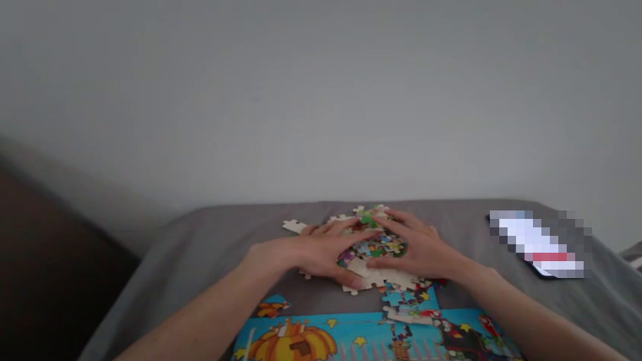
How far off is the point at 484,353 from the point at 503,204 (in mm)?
363

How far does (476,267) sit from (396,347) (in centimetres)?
15.3

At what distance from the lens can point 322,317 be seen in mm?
254

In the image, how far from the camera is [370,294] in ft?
0.919

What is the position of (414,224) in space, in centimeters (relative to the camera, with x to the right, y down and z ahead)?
(13.4, 8.3, 33.4)

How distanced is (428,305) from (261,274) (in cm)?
20.3

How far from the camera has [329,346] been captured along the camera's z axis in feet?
0.730

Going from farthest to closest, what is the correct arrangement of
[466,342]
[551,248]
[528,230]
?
[528,230]
[551,248]
[466,342]

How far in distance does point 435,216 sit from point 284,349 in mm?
347

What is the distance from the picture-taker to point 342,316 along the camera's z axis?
0.253 metres

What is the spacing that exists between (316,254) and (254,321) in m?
0.120

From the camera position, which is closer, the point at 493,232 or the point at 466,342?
the point at 466,342

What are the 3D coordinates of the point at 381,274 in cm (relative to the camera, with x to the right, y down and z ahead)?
(8.0, 16.6, 30.1)

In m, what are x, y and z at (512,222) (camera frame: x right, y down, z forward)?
(0.325, 0.092, 0.375)

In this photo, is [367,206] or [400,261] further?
[367,206]

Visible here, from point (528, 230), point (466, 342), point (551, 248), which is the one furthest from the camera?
point (528, 230)

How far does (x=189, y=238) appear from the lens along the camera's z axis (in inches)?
14.71

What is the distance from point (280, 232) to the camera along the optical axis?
38.7 centimetres

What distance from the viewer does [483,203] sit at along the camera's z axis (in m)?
0.460

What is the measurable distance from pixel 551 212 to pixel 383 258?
0.370 meters

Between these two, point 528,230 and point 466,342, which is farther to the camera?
point 528,230

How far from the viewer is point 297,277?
0.301m

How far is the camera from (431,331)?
0.754ft
